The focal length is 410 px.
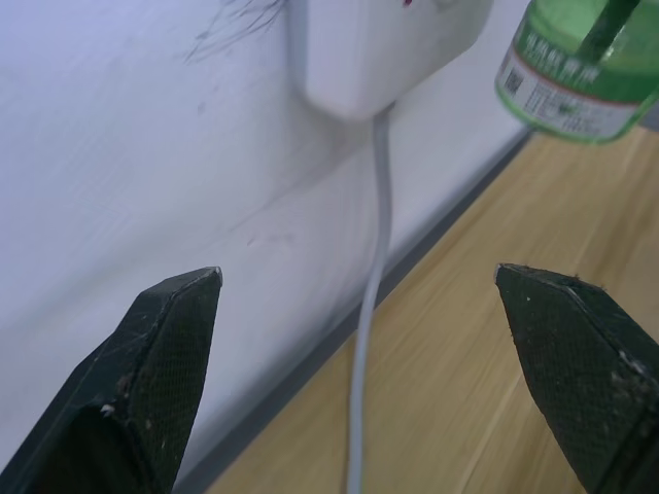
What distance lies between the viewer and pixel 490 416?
0.838ft

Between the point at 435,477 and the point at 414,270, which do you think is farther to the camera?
the point at 414,270

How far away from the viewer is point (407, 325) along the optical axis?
0.296m

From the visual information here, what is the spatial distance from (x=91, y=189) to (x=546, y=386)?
0.128 metres

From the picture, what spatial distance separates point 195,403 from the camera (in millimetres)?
80

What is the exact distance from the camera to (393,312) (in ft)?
0.994

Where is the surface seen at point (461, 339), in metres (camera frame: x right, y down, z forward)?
(0.097, 0.070, 0.292)

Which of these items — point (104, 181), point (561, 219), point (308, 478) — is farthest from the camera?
point (561, 219)

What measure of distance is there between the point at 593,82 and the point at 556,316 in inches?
3.29

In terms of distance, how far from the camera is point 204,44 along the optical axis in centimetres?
12.1

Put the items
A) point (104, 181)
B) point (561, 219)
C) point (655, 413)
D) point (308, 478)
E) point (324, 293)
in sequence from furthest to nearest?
point (561, 219) > point (324, 293) > point (308, 478) > point (104, 181) > point (655, 413)

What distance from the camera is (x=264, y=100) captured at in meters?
0.148

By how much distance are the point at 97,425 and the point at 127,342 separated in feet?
0.045

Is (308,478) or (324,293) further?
(324,293)

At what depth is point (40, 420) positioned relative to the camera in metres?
0.056

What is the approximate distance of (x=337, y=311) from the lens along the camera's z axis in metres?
0.308

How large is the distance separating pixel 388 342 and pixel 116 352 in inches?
9.40

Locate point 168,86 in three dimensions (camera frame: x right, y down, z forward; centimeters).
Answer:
(-4.8, -4.6, 12.0)

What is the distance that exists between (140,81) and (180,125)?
1.8 cm

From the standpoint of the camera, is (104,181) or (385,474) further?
(385,474)

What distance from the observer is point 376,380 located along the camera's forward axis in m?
0.262

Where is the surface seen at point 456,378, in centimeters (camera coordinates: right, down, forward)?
(8.7, 9.1, 27.1)

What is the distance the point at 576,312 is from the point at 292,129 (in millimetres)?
126
